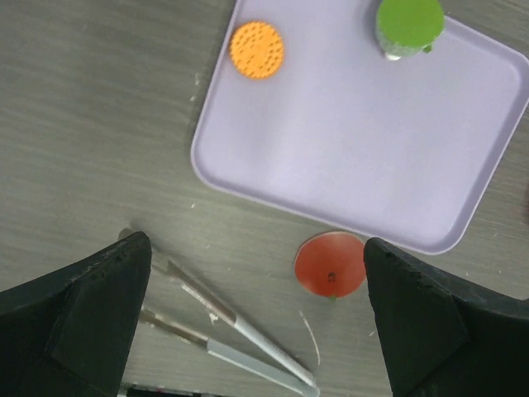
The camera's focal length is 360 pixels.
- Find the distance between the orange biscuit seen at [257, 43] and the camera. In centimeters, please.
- 30.9cm
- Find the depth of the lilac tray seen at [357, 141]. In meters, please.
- 0.357m
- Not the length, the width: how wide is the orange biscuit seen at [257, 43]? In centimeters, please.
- 4.6cm
